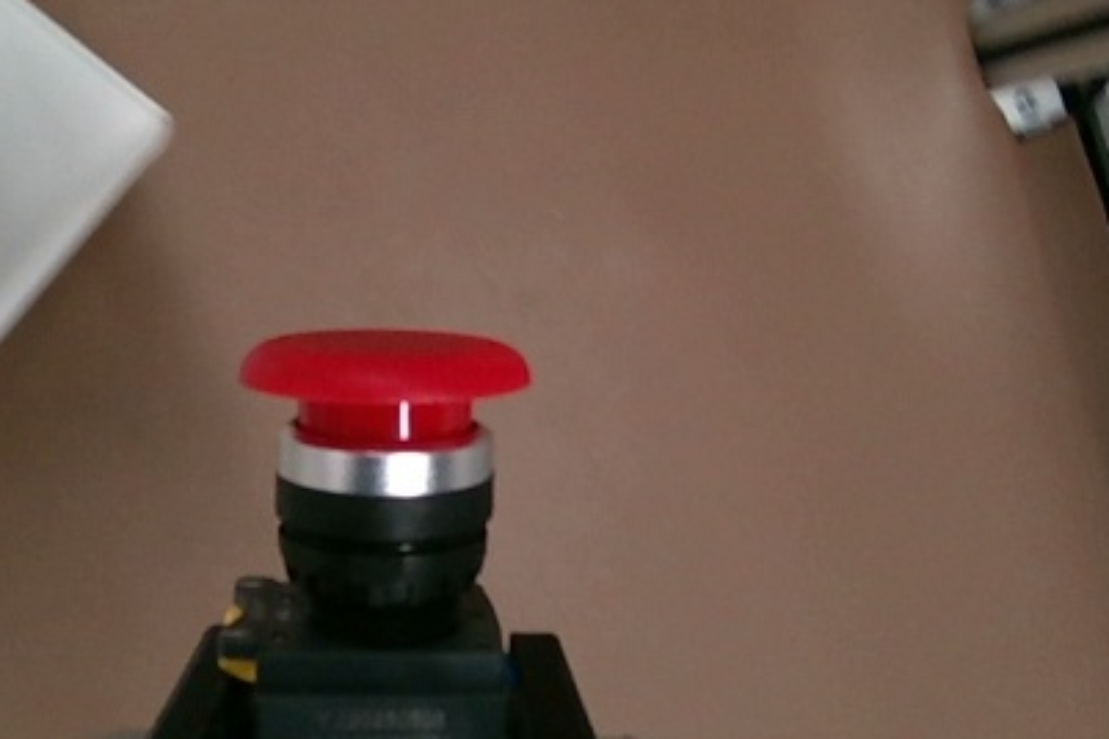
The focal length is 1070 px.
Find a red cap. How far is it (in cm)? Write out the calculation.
Pixel: (384, 390)
Endpoints: (257, 390), (517, 390)
Size in the image = 517 - 257 = 260 px
Physical size: about 3.5 cm
Depth = focal length * physical size / size in the image = 1070 * 3.5 / 260 = 14.4 cm
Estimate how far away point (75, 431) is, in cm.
45.7
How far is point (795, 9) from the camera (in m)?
0.509
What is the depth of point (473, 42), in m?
0.482
